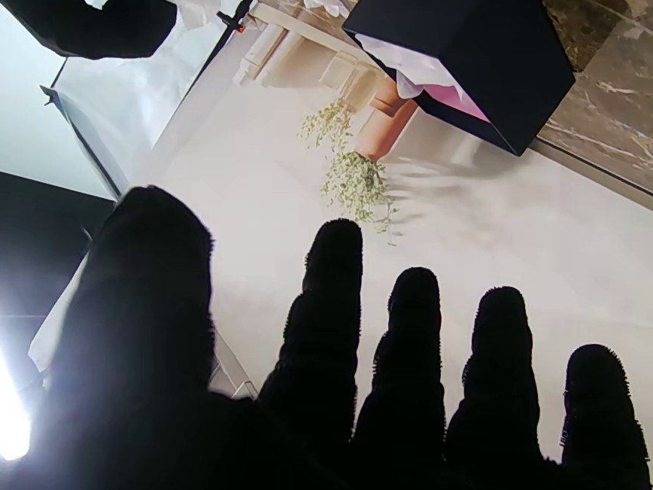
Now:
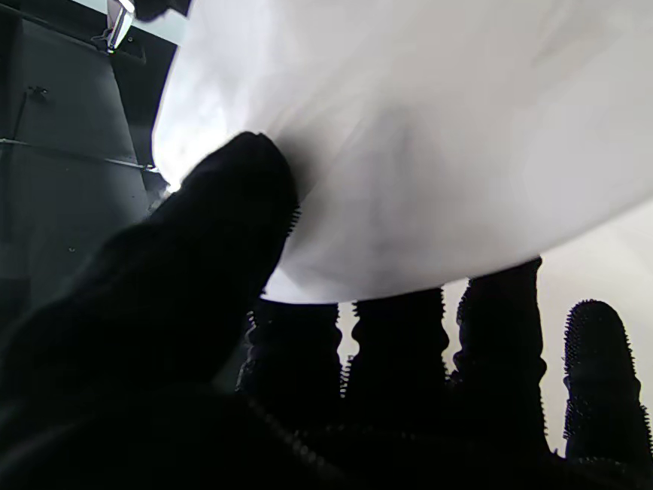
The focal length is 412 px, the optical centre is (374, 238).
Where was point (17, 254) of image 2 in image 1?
out of view
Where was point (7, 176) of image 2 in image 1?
out of view
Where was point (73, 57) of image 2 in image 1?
out of view
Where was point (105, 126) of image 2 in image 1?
out of view
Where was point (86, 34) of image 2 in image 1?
out of view
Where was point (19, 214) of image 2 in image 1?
out of view
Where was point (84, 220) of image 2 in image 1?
out of view
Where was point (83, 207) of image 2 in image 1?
out of view
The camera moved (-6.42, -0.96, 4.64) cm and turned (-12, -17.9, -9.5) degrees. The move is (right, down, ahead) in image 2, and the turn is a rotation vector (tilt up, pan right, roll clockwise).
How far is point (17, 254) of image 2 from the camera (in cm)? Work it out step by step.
Match in image 1: out of view, so can't triangulate
Depth by eye ~ 262.0 cm
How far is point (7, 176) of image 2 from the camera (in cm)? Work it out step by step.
Match in image 1: out of view, so can't triangulate
Depth by eye ~ 279.4 cm
